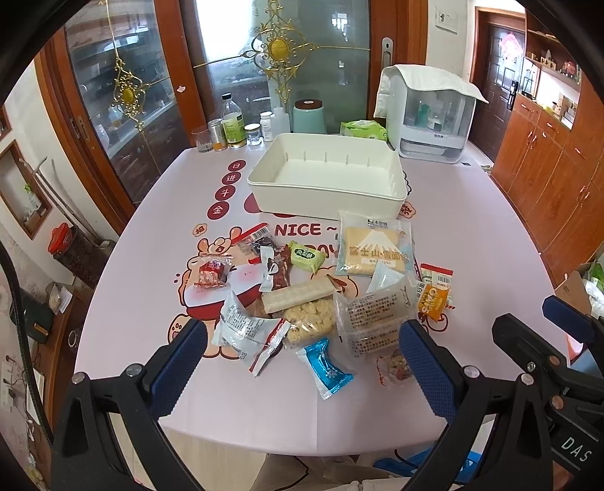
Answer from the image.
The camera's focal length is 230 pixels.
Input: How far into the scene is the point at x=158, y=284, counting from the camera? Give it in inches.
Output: about 16.1 inches
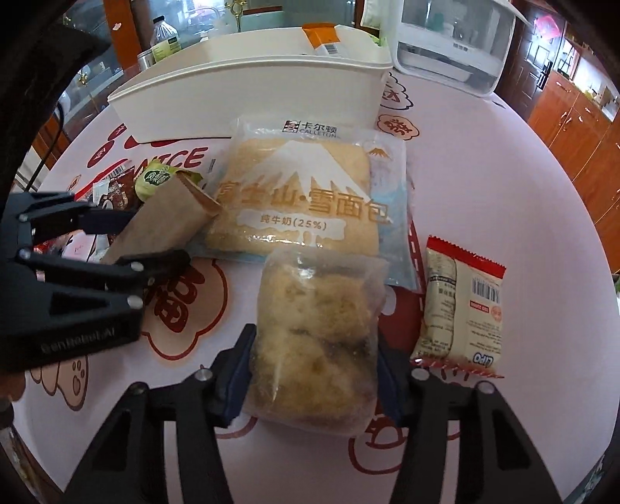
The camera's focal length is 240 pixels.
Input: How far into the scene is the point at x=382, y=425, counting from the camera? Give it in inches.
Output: about 4.0 inches
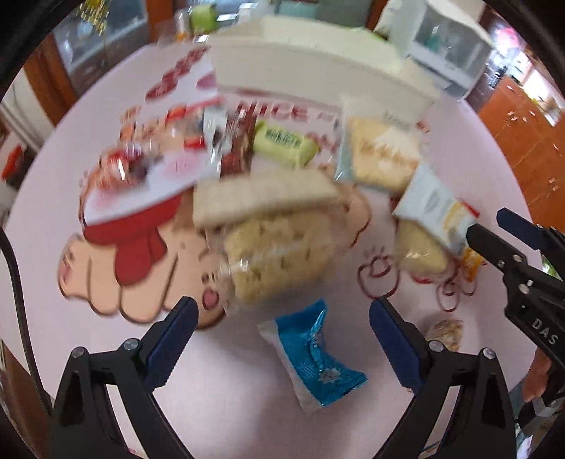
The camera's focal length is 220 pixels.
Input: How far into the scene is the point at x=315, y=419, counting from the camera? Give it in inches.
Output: about 4.9 inches
